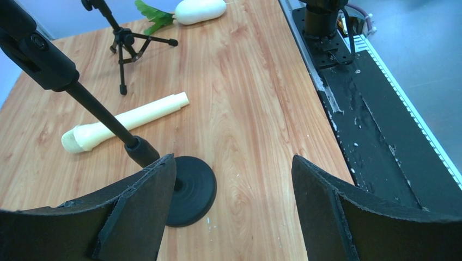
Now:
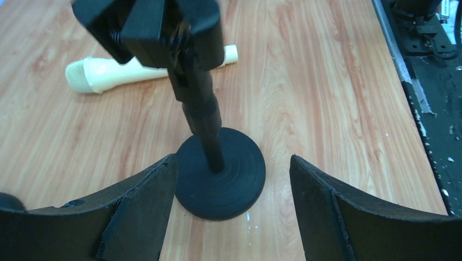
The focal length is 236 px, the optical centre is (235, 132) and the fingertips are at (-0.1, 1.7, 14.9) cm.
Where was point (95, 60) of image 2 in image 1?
[82, 127]
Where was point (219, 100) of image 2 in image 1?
[179, 137]
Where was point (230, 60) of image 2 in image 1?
[183, 104]
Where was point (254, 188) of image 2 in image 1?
[206, 197]
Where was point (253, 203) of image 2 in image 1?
[208, 208]
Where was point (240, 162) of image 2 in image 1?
[194, 181]
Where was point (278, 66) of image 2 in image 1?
[222, 99]
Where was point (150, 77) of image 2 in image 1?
[126, 130]
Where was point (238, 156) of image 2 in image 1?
[192, 176]
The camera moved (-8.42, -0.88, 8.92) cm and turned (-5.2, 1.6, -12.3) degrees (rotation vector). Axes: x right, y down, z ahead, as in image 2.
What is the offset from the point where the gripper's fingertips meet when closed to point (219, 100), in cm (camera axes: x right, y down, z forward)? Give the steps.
In image 1: (179, 137)
Lens distortion: small
With the camera's turn undone = (179, 137) rotated by (5.2, -1.6, 12.3) degrees = (174, 103)
Parallax in x = 174 - 219 = -45 px
Pixels from centre = 174 - 235 = -61 px
Depth = (focal length * move right - pixels from centre * move ahead) / parallax = (236 * (-8.42) - (-61) * 8.92) / (-45) = (-1987.12 - (-544.12)) / (-45) = -1443 / (-45) = 32.1 cm
Right of the camera = (x - centre x) * depth / focal length = (219 - 235) * 32.1 / 236 = -2.2 cm
Down from the camera = (y - centre y) * depth / focal length = (100 - 132) * 32.1 / 236 = -4.4 cm
Offset = (right, down, depth) - fingertips = (-2.2, -4.4, 32.1) - (-0.1, 1.7, 14.9) = (-2.1, -6.1, 17.2) cm
Between the fingers? no
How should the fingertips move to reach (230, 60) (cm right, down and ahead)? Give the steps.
In image 1: (183, 104)
Lens distortion: small
With the camera's turn undone = (183, 104) rotated by (5.2, -1.6, 12.3) degrees = (185, 70)
Parallax in x = 185 - 230 = -45 px
Pixels from centre = 185 - 235 = -50 px
Depth = (focal length * move right - pixels from centre * move ahead) / parallax = (236 * (-8.42) - (-50) * 8.92) / (-45) = (-1987.12 - (-446)) / (-45) = -1541.12 / (-45) = 34.2 cm
Right of the camera = (x - centre x) * depth / focal length = (230 - 235) * 34.2 / 236 = -0.7 cm
Down from the camera = (y - centre y) * depth / focal length = (60 - 132) * 34.2 / 236 = -10.4 cm
Offset = (right, down, depth) - fingertips = (-0.7, -10.4, 34.2) - (-0.1, 1.7, 14.9) = (-0.6, -12.1, 19.3) cm
Between the fingers? no
